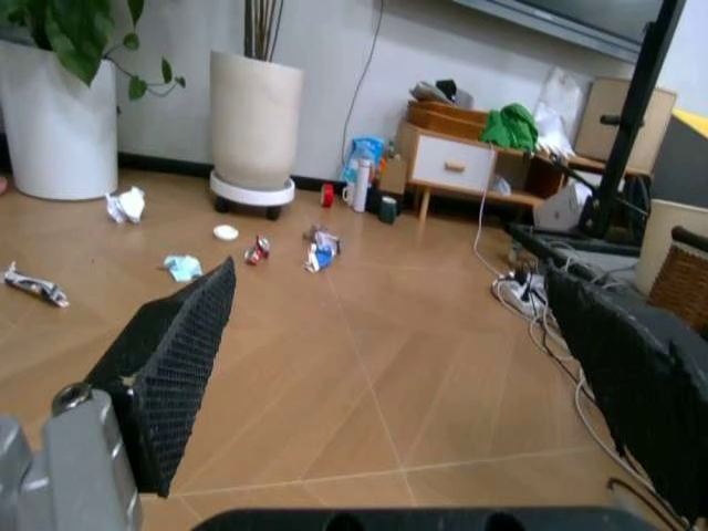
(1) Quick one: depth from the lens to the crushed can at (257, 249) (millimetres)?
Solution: around 1240 millimetres
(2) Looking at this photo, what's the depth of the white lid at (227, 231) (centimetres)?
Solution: around 136.2 centimetres
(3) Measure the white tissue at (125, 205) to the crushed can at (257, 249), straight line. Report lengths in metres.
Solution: around 0.518 metres
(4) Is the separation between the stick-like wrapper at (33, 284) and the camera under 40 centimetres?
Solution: no
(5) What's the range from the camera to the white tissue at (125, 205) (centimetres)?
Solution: around 129.4 centimetres
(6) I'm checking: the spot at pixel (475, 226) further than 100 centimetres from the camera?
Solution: yes
